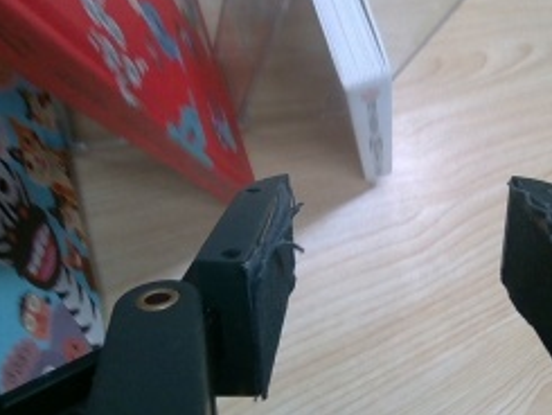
Question: If I'm looking through this camera, how far away is the white book at pixel <352, 62>? Use mm. Number only.
Answer: 151

Question: Let me know the depth of the red book at pixel <98, 48>. Use mm. Number only.
Answer: 130

Question: Which is nearest the camera out of the spot at pixel <264, 140> and the spot at pixel <149, 350>?
Answer: spot at pixel <149, 350>

Question: The spot at pixel <327, 404> nearer to the lens than the spot at pixel <388, 89>?
Answer: No

Question: What's the depth to the spot at pixel <395, 64>? Use mm. Number only.
Answer: 252

Question: depth from camera for the spot at pixel <357, 192>
Use mm. Number only.
Answer: 272

Question: camera to the spot at pixel <50, 19> distance pls
Use mm. Number only.
Answer: 112

